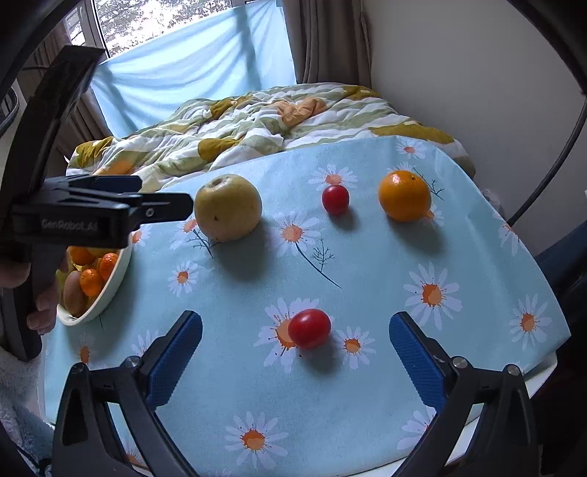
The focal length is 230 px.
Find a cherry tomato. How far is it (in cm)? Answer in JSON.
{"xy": [309, 328], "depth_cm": 15.8}
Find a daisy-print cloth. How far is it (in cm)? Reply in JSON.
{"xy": [367, 278], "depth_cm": 19.9}
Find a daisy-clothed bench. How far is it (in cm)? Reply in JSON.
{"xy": [367, 403], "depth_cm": 14.0}
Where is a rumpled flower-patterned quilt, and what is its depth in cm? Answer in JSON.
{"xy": [256, 121], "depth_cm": 65.7}
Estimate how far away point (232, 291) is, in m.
0.208
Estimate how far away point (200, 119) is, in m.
0.859
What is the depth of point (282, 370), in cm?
16.5
